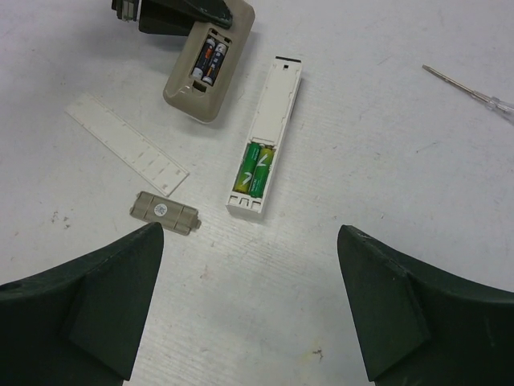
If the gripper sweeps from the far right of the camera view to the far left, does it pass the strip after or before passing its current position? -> after
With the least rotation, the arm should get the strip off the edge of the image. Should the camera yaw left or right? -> right
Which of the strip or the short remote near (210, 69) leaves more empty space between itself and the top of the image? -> the strip
